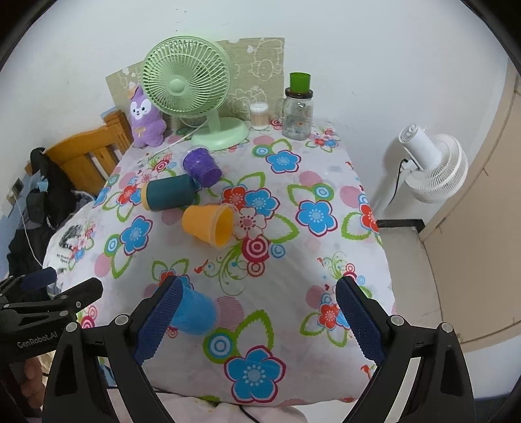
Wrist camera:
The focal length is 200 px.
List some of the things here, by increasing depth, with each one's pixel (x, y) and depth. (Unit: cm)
- orange cup: [212, 224]; 29.8 cm
- green electric fan: [183, 76]; 30.4 cm
- purple cup: [198, 162]; 39.6 cm
- glass jar: [295, 111]; 44.9 cm
- purple plush toy: [148, 126]; 50.2 cm

